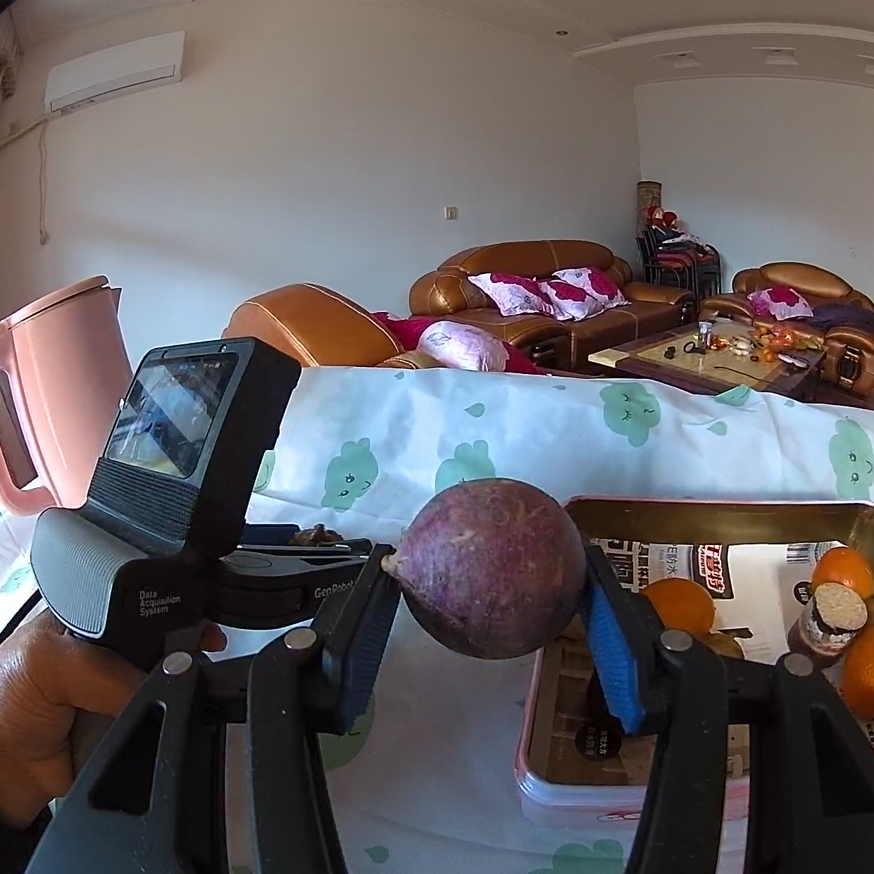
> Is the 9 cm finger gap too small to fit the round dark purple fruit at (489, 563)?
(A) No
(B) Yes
A
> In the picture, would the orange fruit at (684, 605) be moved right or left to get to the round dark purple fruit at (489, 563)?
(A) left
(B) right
A
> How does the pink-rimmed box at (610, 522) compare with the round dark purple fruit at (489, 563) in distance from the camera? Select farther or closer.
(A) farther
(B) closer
A
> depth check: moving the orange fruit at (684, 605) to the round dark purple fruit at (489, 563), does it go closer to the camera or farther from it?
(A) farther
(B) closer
B
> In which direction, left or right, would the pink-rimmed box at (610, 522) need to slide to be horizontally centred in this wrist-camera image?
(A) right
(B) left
B
